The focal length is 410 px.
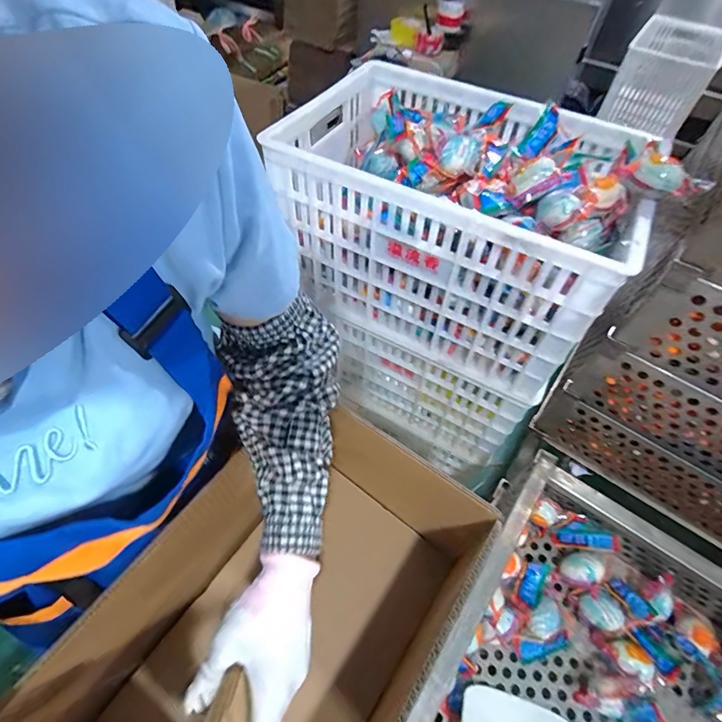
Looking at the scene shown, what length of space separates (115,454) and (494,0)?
1.679 metres

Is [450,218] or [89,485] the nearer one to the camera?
[89,485]

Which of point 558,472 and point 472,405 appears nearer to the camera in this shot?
point 558,472

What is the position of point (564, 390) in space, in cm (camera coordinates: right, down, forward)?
(32.4, 4.6, 65.9)

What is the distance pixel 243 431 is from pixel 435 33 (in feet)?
4.662

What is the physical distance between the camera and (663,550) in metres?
0.525

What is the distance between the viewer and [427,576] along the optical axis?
1.871 feet

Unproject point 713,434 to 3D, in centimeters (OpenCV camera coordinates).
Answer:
(45.8, 9.5, 53.7)

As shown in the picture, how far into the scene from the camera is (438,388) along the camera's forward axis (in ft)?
2.369

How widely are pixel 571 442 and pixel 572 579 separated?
0.230m

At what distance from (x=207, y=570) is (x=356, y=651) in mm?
217

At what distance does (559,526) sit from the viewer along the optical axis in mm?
622

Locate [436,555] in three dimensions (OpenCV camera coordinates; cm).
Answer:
(10.6, 27.3, 57.9)

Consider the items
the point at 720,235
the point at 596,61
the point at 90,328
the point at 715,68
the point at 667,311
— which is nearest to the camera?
the point at 90,328

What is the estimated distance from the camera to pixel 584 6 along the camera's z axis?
1184 millimetres

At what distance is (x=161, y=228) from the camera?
20.8 centimetres

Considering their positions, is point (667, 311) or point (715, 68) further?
point (715, 68)

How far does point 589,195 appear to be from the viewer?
477 mm

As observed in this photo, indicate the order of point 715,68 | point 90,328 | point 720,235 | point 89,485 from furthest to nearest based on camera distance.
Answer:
point 715,68
point 720,235
point 89,485
point 90,328

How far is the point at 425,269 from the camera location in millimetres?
540

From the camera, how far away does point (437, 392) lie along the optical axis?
728 millimetres

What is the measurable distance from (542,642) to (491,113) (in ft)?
2.426

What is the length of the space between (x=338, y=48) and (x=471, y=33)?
45.2 centimetres
